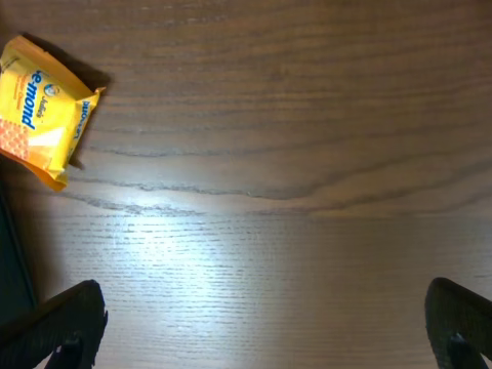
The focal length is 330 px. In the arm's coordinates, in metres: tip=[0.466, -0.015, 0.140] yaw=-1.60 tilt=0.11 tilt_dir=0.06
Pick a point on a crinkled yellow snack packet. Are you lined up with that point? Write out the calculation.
Crinkled yellow snack packet: pixel (44, 103)
Spot straight below the gripper: (262, 167)
Error right in the picture ≈ -0.133 m
Error up in the picture ≈ 0.046 m
Picture right, in the arm's axes = (cos(yaw), sin(yaw)) = (cos(-1.60), sin(-1.60)) = (-0.029, -1.000)
Picture up, in the arm's axes = (-sin(yaw), cos(yaw)) = (1.000, -0.029)
Move = error right × picture right + error up × picture up = -0.133 × (-0.029, -1.000) + 0.046 × (1.000, -0.029) = (0.050, 0.132) m
New position = tip + move = (0.466, -0.015) + (0.050, 0.132) = (0.516, 0.117) m
Length of the move = √(0.050² + 0.132²) = 0.141 m
Lined up (within 0.02 m)? 0.141 ≥ 0.02, so no
